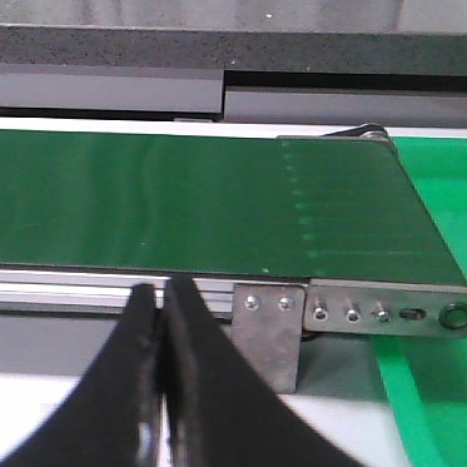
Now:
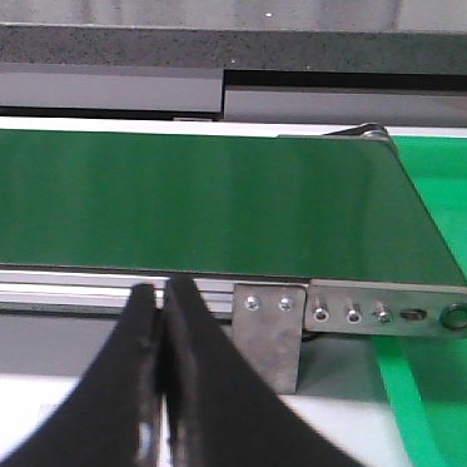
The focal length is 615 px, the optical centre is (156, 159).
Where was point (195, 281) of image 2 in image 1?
[196, 280]
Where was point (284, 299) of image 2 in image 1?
[284, 299]
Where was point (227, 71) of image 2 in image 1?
[227, 72]
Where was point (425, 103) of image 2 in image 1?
[425, 104]
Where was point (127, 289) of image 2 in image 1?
[127, 289]
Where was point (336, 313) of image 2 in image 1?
[335, 313]
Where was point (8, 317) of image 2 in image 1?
[8, 317]
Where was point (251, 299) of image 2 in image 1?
[250, 299]
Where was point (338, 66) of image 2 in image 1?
[338, 67]
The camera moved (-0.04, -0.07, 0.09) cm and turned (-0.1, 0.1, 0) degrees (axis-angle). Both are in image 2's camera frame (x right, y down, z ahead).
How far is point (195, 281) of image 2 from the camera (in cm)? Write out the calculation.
Same point in image 1: (196, 280)
Lens distortion: small
With the camera's turn undone = (196, 280) rotated by (0.1, -0.1, 0) degrees = (195, 279)
Disparity in y = 279 - 281 = -2 px, too small to triangulate
Estimated depth ≈ 28.9 cm
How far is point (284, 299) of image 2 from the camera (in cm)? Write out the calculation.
Same point in image 1: (284, 299)
Lens distortion: small
With the camera's turn undone = (284, 299) rotated by (0.1, -0.1, 0) degrees = (283, 298)
Disparity in x = 283 - 284 = -1 px, too small to triangulate
Estimated depth ≈ 28.6 cm
